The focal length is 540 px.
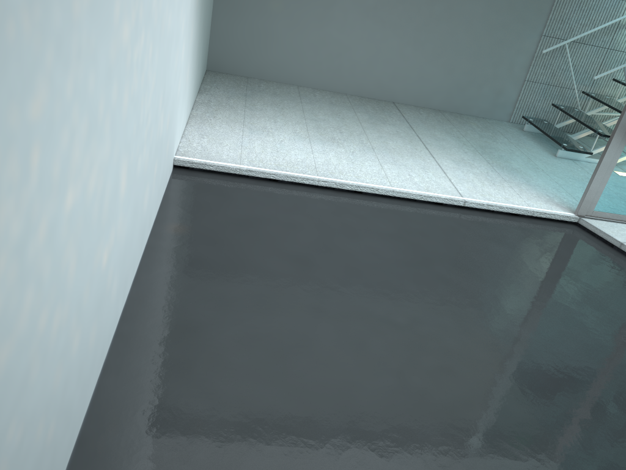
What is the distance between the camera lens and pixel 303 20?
179 inches

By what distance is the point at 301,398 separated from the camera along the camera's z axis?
1686 millimetres

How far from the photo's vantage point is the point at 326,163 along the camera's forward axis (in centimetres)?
330

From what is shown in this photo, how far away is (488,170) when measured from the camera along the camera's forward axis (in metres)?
3.78

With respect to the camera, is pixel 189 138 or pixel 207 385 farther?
pixel 189 138

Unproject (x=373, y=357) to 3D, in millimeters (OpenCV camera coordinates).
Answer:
(213, 498, 1919)

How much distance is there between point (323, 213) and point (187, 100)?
3.80 feet

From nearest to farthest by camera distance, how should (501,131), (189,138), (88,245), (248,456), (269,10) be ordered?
(88,245) → (248,456) → (189,138) → (269,10) → (501,131)

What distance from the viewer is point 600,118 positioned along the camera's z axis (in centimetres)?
520

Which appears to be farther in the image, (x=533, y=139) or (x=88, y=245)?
(x=533, y=139)

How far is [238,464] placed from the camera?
144 centimetres

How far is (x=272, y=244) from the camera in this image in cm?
246

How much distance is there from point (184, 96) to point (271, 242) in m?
1.13

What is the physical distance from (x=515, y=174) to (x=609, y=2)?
6.97 feet

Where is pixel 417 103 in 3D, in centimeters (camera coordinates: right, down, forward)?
(96, -104, 499)

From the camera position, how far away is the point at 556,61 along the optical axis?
4.89 metres

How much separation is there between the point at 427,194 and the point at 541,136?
7.54 ft

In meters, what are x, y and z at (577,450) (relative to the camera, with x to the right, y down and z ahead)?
(0.84, 0.74, 1.72)

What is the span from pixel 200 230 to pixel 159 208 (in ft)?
0.85

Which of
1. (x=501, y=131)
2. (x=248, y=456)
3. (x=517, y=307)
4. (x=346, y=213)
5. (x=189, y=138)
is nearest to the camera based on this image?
(x=248, y=456)

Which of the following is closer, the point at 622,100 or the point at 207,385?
the point at 207,385

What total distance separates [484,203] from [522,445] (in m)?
1.77

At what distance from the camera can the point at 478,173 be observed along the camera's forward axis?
3.68 meters
